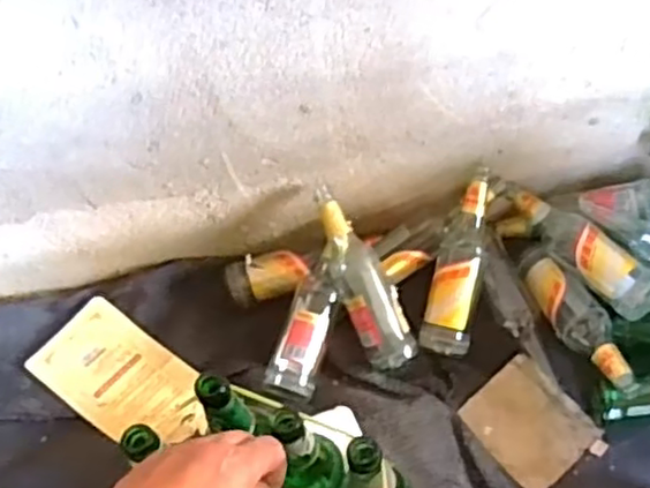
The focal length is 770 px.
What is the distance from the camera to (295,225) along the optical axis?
1.139 meters

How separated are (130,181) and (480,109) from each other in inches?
18.23

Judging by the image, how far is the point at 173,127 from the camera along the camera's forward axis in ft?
3.130

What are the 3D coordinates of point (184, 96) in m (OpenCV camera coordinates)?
(-0.158, -0.170, 0.917)

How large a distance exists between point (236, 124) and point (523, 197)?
1.372 feet

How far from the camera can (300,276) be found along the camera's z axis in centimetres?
110.6

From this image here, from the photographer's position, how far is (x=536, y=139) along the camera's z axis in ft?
3.409

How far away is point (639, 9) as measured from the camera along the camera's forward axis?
2.874 ft

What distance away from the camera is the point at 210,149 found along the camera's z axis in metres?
0.994

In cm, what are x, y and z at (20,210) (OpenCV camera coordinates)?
(-39.3, -4.2, 105.0)

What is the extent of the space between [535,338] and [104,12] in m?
0.665

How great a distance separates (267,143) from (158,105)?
14.5 cm

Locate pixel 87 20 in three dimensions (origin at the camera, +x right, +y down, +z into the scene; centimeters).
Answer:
(-24.1, -22.9, 82.7)

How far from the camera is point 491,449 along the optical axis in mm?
1004

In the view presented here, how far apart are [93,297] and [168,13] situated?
0.492 meters

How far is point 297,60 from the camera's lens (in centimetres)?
89.4

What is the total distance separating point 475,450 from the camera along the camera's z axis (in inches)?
37.92
